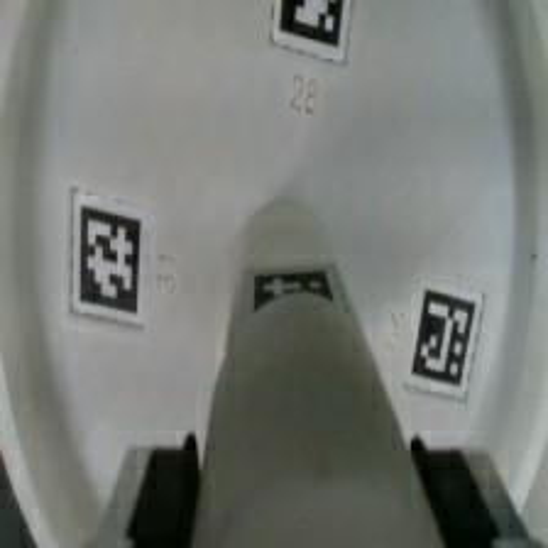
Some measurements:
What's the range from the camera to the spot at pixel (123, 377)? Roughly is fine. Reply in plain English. I'd estimate 6 inches.
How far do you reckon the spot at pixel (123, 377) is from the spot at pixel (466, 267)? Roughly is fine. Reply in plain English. That's roughly 5 inches.
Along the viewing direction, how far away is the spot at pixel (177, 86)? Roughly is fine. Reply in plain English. About 5 inches.
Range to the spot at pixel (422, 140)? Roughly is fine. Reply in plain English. Roughly 6 inches.
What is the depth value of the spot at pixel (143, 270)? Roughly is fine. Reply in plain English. The depth is 6 inches.
